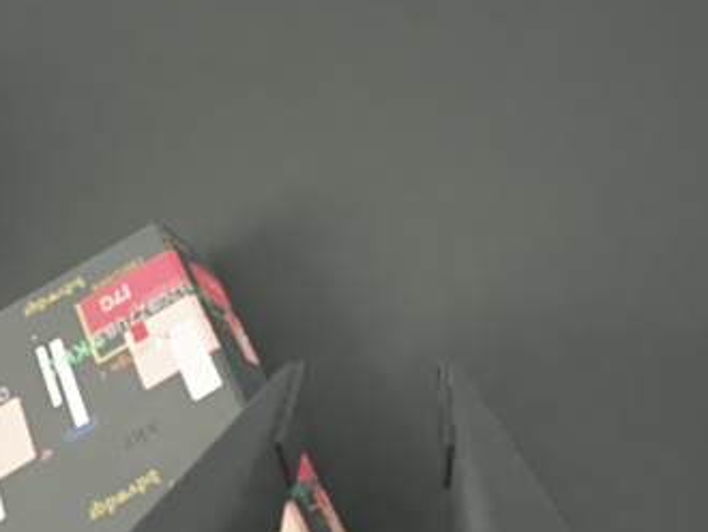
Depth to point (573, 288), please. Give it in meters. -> Approximately 0.128 m.
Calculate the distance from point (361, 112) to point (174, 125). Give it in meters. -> About 0.075 m, straight-line.
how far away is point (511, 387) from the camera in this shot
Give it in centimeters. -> 12.0 cm, roughly.
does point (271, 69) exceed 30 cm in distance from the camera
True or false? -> False.
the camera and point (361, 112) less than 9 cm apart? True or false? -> False.
